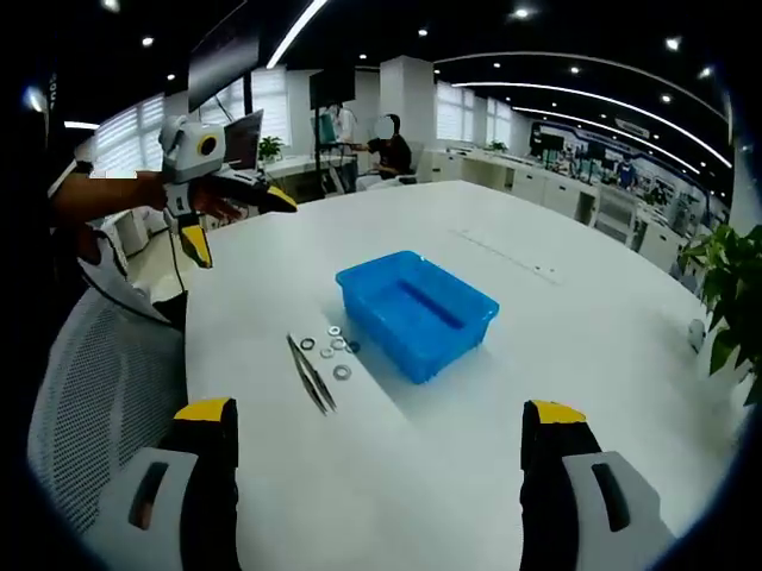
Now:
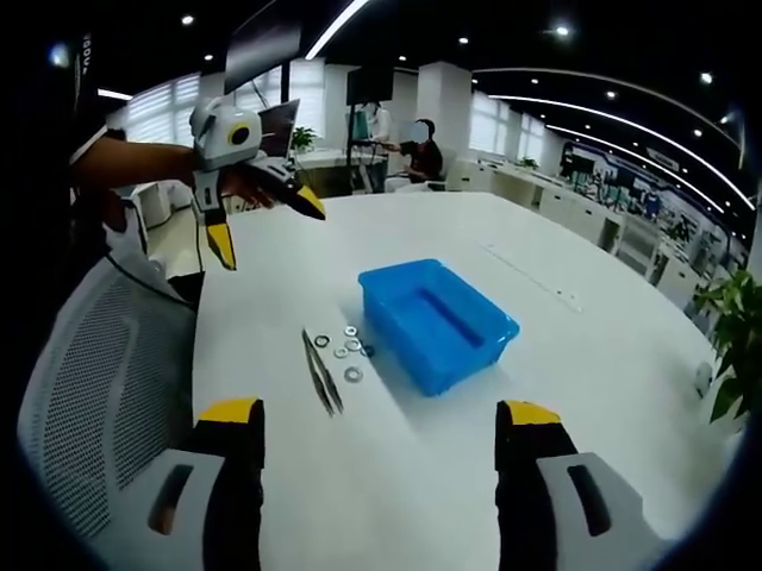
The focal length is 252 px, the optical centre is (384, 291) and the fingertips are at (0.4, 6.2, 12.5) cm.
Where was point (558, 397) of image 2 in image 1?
[550, 372]
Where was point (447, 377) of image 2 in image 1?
[433, 363]
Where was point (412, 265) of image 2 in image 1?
[388, 259]
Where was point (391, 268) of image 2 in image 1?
[367, 264]
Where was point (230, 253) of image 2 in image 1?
[206, 252]
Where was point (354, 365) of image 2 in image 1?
[341, 363]
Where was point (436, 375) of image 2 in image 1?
[422, 362]
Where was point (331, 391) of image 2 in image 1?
[322, 391]
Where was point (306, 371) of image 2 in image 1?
[296, 375]
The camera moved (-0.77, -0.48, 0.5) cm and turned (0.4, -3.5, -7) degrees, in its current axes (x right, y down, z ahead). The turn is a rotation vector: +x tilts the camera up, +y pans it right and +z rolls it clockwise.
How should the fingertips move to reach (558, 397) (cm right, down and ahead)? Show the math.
Same point in image 1: (550, 372)
Lens distortion: too large to triangulate
Depth by eye ≈ 22.0 cm
Right of the camera ≈ 20.2 cm
Down from the camera ≈ 12.4 cm
Offset = (right, down, depth) - fingertips = (20.2, 12.4, 22.0) - (0.4, 6.2, 12.5) = (19.8, 6.2, 9.5) cm
Would closing now pinch that exact spot? no
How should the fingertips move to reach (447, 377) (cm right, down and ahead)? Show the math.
Same point in image 1: (433, 363)
Lens distortion: small
Without the rotation = (433, 363) rotated by (-0.4, 3.5, 7) degrees = (440, 372)
Parallax in x = 440 - 447 = -7 px, too small to triangulate
Depth by eye ≈ 20.6 cm
Right of the camera ≈ 5.5 cm
Down from the camera ≈ 7.6 cm
Offset = (right, down, depth) - fingertips = (5.5, 7.6, 20.6) - (0.4, 6.2, 12.5) = (5.1, 1.4, 8.1) cm
Would closing now pinch that exact spot? no
